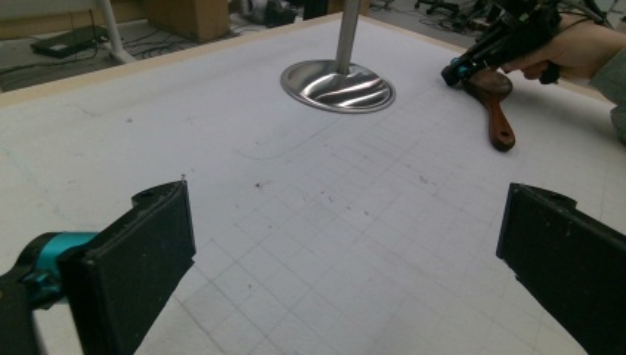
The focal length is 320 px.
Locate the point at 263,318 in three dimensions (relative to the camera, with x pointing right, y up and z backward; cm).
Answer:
(-2.8, -8.0, -18.2)

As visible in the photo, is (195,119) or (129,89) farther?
(129,89)

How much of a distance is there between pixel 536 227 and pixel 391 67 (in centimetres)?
45.6

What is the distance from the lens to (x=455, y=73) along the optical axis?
437 mm

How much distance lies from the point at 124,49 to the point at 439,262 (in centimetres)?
225.3

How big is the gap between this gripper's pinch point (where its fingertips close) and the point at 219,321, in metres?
0.12

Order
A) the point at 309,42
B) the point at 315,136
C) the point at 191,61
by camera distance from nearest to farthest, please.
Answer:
the point at 315,136
the point at 191,61
the point at 309,42

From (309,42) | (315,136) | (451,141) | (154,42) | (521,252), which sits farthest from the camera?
(154,42)

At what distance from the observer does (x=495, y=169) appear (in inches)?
12.55

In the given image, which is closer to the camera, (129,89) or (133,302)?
(133,302)

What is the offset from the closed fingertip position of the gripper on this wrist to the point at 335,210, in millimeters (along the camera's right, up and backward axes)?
(8, -19, -138)

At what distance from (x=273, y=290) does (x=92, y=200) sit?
0.15 metres

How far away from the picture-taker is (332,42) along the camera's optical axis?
54.6cm

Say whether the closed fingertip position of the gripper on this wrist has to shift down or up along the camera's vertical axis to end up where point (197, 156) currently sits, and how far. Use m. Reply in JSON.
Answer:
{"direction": "up", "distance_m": 0.026}

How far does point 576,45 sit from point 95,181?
1.723 ft

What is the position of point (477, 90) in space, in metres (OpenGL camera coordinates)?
(0.223, 0.117, -0.434)

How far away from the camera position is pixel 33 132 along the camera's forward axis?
284 millimetres

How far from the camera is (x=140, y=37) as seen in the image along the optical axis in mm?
2089

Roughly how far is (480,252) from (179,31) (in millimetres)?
2415

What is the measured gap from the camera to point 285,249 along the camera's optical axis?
8.66 inches

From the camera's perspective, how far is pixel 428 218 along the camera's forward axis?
25.6cm

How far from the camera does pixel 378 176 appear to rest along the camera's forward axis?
0.29 metres

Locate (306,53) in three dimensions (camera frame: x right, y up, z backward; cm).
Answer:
(-1.1, 18.9, -49.0)

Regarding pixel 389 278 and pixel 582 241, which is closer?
pixel 582 241

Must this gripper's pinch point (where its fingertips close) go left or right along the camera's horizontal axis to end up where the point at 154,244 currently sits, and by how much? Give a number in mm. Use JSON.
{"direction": "left", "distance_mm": 44}

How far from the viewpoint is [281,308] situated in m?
0.19

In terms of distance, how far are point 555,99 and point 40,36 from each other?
2544 mm
